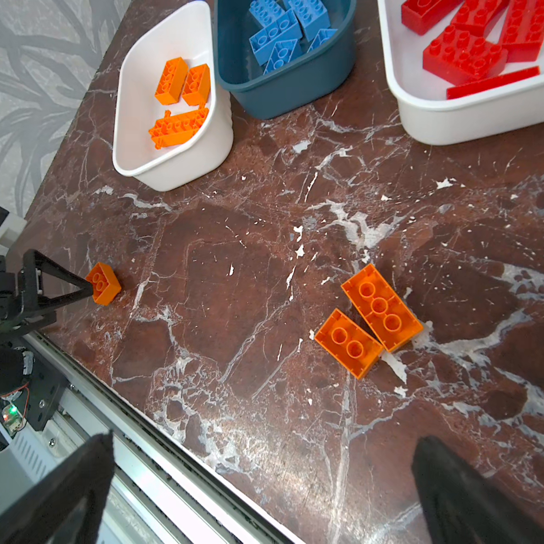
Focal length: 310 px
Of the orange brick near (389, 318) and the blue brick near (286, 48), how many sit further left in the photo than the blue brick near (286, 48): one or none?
none

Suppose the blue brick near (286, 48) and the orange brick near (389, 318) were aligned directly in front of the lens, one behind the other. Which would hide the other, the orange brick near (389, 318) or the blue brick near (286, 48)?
the orange brick

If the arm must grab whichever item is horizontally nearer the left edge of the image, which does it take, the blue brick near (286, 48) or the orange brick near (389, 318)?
the blue brick

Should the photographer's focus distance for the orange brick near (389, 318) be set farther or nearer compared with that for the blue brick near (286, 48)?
nearer

